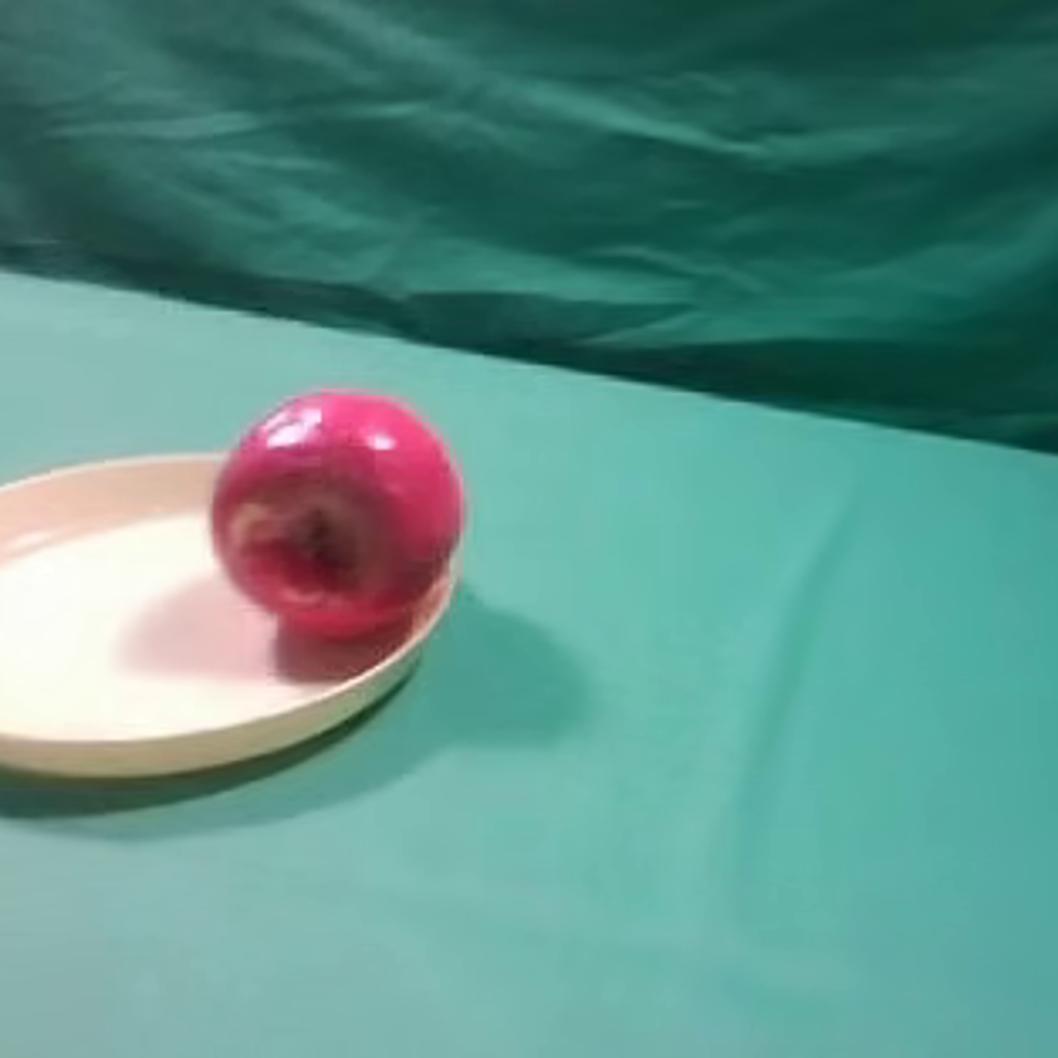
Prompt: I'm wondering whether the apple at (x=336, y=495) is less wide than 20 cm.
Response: Yes.

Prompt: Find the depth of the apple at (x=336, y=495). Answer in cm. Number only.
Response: 50.9

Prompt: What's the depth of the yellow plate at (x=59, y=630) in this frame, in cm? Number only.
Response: 55.3

